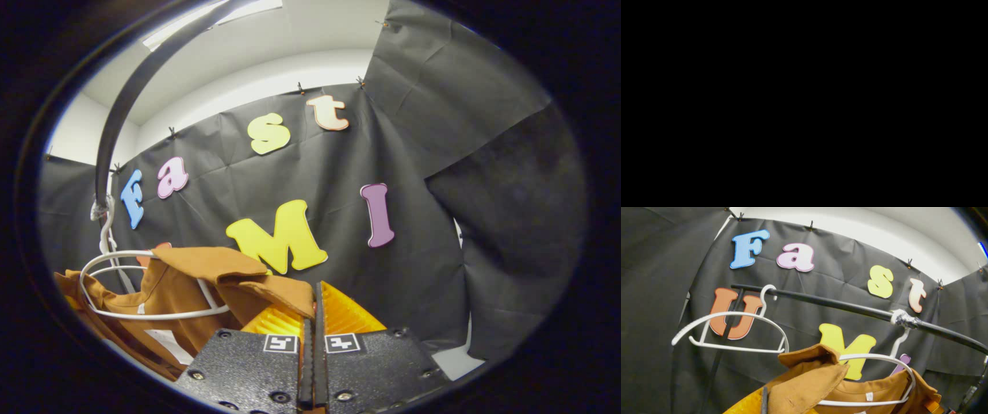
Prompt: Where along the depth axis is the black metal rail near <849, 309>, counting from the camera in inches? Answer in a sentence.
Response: The camera is separated from the black metal rail near <849, 309> by 11.0 inches.

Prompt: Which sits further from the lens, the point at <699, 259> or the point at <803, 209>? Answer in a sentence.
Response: Of the pair the point at <803, 209> and the point at <699, 259>, the one farther out is the point at <803, 209>.

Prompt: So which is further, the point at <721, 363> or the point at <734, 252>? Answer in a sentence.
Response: Measured from the camera, the farther of the point at <721, 363> and the point at <734, 252> is the point at <734, 252>.

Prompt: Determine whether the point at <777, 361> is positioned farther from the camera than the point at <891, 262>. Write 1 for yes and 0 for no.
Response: 0

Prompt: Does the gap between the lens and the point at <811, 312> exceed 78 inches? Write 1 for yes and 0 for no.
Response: 0

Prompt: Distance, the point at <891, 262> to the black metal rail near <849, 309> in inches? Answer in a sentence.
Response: The estimated distance from the black metal rail near <849, 309> to the point at <891, 262> is 34.9 inches.

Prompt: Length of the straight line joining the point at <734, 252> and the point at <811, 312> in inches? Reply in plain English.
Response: Straight-line distance, the point at <734, 252> to the point at <811, 312>: 28.3 inches.

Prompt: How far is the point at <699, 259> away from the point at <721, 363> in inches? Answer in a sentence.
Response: The real-world distance between the point at <699, 259> and the point at <721, 363> is approximately 30.7 inches.

